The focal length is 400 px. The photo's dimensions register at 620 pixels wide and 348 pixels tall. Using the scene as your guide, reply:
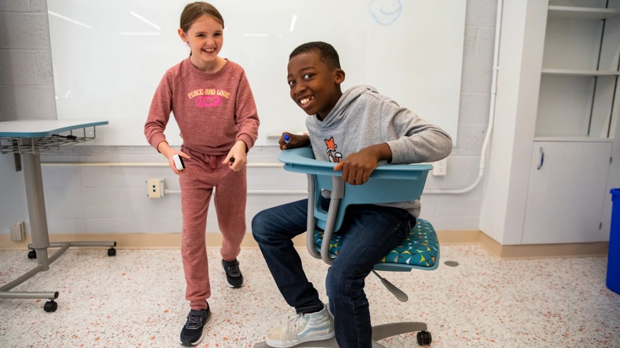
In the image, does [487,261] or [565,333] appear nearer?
[565,333]

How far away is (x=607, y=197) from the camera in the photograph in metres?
2.36

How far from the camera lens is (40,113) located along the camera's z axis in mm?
2287

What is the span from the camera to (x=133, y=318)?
171 cm

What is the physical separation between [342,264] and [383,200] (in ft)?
0.71

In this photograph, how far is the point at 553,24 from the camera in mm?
2379

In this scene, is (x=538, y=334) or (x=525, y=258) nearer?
(x=538, y=334)

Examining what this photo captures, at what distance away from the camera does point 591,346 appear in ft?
5.07

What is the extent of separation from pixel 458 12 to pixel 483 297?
63.4 inches

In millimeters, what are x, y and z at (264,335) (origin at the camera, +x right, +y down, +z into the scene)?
(-186, 654, 1620)

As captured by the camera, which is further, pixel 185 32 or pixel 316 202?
pixel 185 32

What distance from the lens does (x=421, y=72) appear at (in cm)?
239

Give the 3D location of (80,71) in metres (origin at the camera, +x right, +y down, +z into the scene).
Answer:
(-1.29, -0.58, 2.25)

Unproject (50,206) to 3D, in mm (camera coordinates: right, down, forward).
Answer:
(-1566, 198, 2410)

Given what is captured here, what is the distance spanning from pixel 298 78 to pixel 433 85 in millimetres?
1367

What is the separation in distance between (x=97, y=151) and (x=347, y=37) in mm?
1615

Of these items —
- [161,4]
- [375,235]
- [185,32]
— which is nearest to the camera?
[375,235]

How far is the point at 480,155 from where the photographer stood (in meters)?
2.53

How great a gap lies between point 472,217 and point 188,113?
1915 mm

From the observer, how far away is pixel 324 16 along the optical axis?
7.48 ft

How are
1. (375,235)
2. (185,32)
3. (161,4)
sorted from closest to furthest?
(375,235) → (185,32) → (161,4)

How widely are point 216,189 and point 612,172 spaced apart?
226 cm

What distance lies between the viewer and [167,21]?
7.32 ft
